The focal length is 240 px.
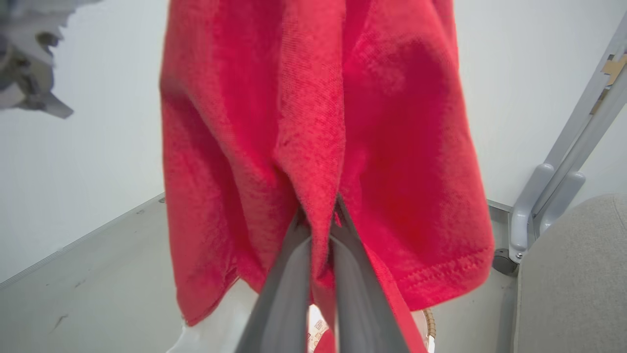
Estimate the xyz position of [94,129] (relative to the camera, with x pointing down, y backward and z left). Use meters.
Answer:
(-0.112, -0.565, 0.528)

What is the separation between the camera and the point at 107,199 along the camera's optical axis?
2.119 ft

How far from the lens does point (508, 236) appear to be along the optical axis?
0.620m

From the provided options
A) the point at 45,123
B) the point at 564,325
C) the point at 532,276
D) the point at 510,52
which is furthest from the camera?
the point at 510,52

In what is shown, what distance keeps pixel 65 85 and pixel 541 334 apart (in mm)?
965

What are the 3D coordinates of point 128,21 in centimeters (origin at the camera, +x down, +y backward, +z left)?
(-35.9, -53.7, 42.9)

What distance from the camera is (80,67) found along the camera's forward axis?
1.641ft

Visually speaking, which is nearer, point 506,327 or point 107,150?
point 506,327

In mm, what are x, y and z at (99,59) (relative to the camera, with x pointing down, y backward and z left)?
(-262, -522, 482)

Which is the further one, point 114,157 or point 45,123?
point 114,157

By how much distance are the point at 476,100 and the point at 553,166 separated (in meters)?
0.255

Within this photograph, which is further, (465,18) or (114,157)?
(114,157)

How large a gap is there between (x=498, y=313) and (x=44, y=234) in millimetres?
1087

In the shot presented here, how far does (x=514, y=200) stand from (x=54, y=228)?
123.6 cm

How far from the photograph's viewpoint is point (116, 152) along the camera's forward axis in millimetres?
621

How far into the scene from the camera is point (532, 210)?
0.647 meters

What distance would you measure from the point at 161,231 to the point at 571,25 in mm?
1131

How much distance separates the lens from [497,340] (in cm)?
47.1

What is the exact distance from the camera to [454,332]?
487 mm

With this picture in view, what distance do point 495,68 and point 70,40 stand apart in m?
0.954

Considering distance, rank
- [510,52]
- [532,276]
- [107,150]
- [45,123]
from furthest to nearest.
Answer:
[107,150]
[510,52]
[45,123]
[532,276]

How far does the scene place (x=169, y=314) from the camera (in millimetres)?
520

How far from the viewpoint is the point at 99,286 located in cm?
56.6
